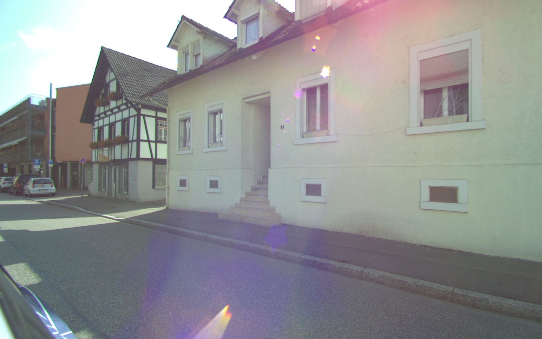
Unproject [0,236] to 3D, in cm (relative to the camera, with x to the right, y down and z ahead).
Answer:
(-676, 167, 715)

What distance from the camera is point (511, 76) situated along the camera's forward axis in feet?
16.3

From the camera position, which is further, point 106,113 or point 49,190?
point 49,190

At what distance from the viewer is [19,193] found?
24354 mm

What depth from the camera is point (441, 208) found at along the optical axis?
219 inches

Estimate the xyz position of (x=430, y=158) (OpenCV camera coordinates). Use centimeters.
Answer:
(335, -21, 577)

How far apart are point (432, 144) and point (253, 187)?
18.6 ft

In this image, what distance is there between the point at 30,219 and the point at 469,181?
542 inches

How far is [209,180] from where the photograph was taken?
10.6 metres

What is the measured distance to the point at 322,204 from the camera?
7.39 m

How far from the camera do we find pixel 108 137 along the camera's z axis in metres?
18.6

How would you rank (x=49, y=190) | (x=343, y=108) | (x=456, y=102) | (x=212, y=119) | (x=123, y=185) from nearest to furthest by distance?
(x=456, y=102)
(x=343, y=108)
(x=212, y=119)
(x=123, y=185)
(x=49, y=190)

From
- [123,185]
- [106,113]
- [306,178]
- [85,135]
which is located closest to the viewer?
[306,178]

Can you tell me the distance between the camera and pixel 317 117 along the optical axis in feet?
25.5

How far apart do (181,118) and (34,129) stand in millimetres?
31935

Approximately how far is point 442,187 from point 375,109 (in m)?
2.16

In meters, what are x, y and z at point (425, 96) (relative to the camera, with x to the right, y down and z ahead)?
(3.44, -1.51, 6.10)

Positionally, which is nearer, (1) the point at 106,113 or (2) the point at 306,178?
(2) the point at 306,178

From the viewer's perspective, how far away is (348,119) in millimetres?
6978

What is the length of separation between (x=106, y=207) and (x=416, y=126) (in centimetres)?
1461

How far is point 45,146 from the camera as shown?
33706 mm

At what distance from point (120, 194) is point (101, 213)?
4.84 metres
